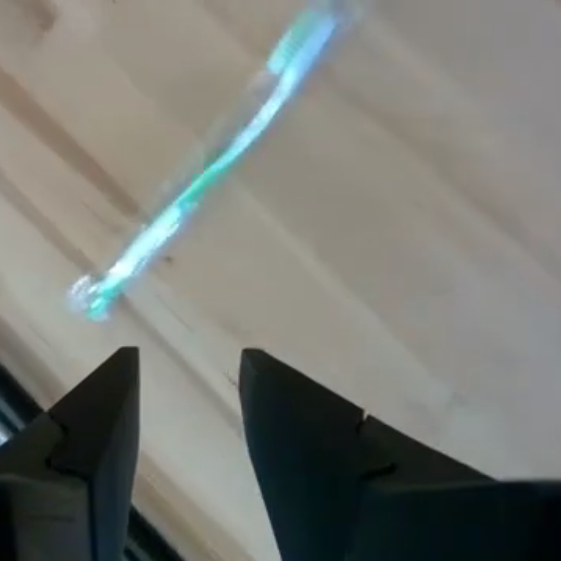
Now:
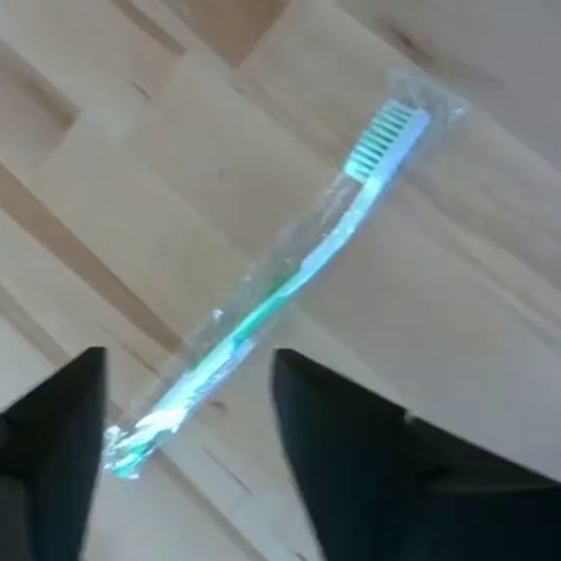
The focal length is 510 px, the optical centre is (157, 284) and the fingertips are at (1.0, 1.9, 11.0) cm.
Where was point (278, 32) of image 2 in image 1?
out of view
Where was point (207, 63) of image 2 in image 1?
out of view
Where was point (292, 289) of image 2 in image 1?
[225, 162]
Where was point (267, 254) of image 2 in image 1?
[207, 135]
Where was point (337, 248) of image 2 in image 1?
[261, 129]
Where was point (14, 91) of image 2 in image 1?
out of view
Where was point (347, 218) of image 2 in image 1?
[268, 105]
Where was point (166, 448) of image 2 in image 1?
[127, 292]
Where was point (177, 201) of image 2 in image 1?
[137, 91]
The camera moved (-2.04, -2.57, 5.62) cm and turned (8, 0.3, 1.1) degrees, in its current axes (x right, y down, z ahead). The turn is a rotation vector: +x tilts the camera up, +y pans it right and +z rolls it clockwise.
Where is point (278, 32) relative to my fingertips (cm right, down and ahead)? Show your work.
In image 1: out of view, so can't triangulate
Depth by eye: about 18.3 cm
Right of the camera: about 4.4 cm
Down from the camera: about -9.2 cm
Offset = (right, down, depth) - fingertips = (4.4, -9.2, 18.3) - (1.0, 1.9, 11.0) = (3.4, -11.1, 7.3) cm
Between the fingers? no
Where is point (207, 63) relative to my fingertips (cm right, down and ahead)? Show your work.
In image 1: out of view, so can't triangulate
Depth by eye: about 19.3 cm
Right of the camera = (x - centre x) * depth / focal length = (207 - 157) * 19.3 / 510 = 1.9 cm
Down from the camera = (y - centre y) * depth / focal length = (63 - 284) * 19.3 / 510 = -8.4 cm
Offset = (right, down, depth) - fingertips = (1.9, -8.4, 19.3) - (1.0, 1.9, 11.0) = (0.9, -10.3, 8.3) cm
Between the fingers? no
